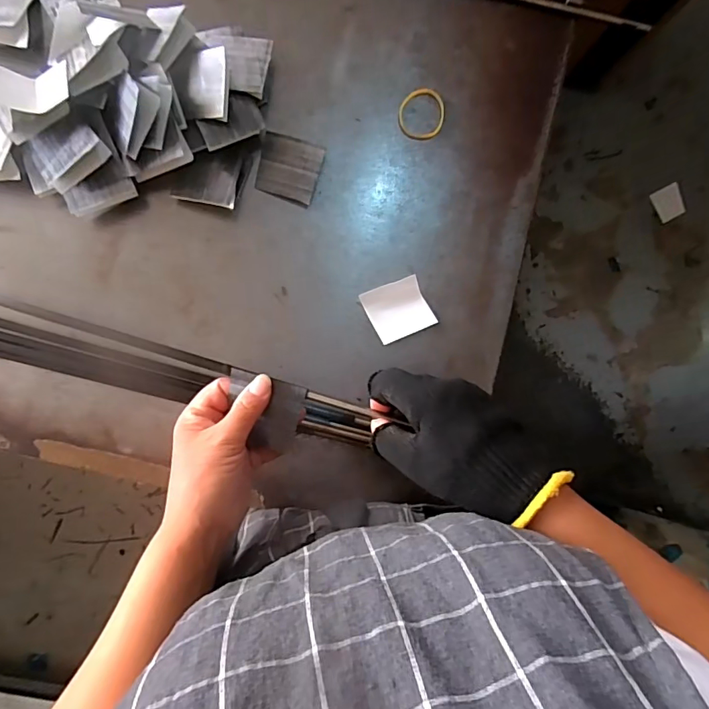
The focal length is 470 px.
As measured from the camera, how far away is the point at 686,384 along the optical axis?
4.799ft

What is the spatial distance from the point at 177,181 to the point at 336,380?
9.01 inches

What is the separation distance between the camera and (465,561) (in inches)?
9.08

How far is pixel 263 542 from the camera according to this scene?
0.365m

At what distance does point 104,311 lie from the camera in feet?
1.357

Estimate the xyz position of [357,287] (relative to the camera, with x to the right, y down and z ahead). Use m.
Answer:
(0.003, -0.063, 0.446)

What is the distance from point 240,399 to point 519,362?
1.149 meters

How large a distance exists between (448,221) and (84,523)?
1.204 m

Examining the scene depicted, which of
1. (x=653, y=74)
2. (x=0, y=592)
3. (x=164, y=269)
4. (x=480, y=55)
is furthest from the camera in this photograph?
(x=653, y=74)

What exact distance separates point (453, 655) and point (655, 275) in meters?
1.616

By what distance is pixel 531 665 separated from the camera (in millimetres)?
178

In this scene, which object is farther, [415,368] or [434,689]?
[415,368]

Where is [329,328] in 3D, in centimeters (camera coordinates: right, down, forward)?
(-2.4, -2.4, 44.4)

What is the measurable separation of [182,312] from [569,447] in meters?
1.258

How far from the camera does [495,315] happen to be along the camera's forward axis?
0.456 metres

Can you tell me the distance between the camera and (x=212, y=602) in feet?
0.839

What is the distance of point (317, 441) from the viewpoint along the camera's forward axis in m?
0.434

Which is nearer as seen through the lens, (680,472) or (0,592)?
(0,592)

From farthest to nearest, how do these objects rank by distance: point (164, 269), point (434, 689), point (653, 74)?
point (653, 74), point (164, 269), point (434, 689)

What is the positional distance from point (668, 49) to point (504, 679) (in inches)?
70.02

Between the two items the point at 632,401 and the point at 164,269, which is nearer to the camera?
the point at 164,269

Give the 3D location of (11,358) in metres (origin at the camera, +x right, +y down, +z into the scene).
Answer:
(-0.297, 0.004, 0.407)

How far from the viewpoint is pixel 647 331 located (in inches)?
57.71
